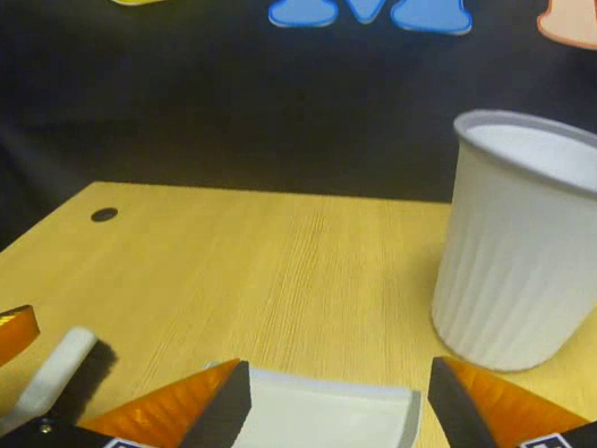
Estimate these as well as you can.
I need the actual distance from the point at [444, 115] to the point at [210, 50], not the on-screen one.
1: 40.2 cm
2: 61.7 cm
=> 1
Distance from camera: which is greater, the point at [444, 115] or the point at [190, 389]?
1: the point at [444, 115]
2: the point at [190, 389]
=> 1
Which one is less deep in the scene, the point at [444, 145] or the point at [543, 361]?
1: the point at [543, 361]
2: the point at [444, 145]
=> 1
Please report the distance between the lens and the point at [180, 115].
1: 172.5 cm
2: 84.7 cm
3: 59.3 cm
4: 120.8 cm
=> 3
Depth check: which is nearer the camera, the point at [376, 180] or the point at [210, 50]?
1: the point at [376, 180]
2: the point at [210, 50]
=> 2
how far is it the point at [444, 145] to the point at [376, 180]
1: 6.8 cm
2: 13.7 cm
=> 2
